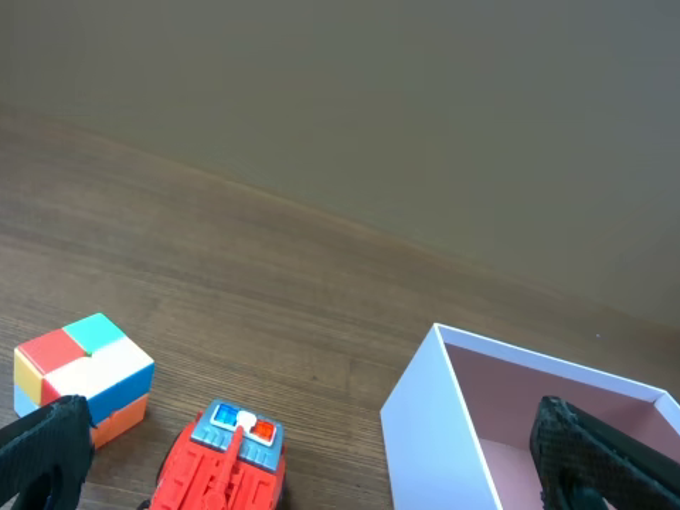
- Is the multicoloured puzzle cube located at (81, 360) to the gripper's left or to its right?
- left
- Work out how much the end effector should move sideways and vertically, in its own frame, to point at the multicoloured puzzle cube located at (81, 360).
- 4.7 inches left, 3.1 inches down
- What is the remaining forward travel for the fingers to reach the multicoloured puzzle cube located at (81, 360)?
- 4.5 inches
